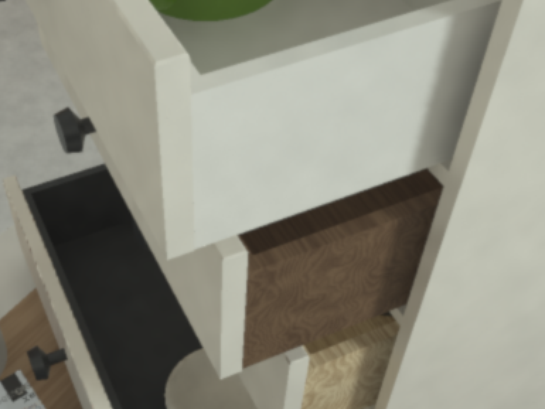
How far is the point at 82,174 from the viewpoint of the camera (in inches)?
27.15

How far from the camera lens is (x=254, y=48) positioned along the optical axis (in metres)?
0.409

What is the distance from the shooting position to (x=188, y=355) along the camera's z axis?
0.633m

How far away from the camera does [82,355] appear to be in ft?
1.783

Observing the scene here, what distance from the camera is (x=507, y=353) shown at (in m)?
0.521
